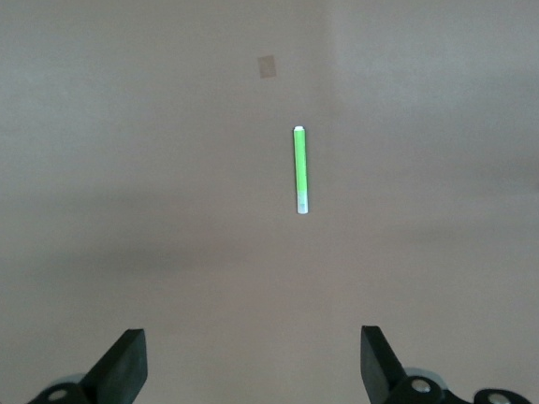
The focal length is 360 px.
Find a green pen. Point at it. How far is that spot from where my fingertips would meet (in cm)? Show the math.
Where the fingertips would meet: at (255, 333), depth ≈ 16.4 cm
Green pen: at (298, 131), depth ≈ 53.8 cm
Ahead = object depth − fingertip depth = 53.8 − 16.4 = 37.4 cm
Right of the fingertips ≈ 4.1 cm
Down from the fingertips ≈ -15.9 cm
Distance = √(ahead² + right² + down²) = √(37.4² + 4.1² + (-15.9)²) = 40.8 cm
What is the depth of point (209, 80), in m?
0.527
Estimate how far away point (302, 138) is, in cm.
54.0
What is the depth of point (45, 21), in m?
0.503
